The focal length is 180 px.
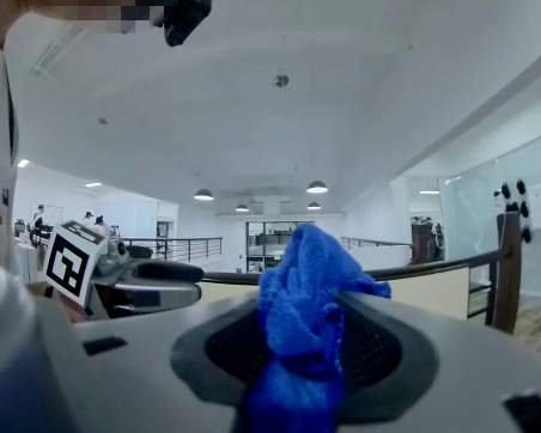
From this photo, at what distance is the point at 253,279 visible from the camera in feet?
2.994

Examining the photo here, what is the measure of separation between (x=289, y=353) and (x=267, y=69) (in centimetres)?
295.9

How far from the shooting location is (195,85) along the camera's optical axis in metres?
2.386

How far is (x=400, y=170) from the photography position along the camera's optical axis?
224.3 cm

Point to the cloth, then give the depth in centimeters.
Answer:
(299, 351), 8.1 centimeters

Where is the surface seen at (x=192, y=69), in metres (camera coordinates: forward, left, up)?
(2.119, 1.232, 2.058)

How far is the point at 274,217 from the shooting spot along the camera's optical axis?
673.3cm

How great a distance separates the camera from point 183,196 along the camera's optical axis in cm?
604.3

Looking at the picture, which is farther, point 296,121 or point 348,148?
point 348,148

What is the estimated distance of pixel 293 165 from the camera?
15.074 ft

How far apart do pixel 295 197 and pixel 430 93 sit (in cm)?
531.4

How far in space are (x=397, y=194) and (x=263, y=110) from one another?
297.9cm

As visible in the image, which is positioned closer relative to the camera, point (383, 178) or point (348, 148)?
point (383, 178)

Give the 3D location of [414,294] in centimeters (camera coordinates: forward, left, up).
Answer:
(70.6, -71.0, -42.3)

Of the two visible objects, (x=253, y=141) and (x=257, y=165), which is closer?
(x=253, y=141)

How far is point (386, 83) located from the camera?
2.030m

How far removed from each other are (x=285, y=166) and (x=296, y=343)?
4816mm

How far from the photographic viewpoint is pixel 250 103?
108.77 inches
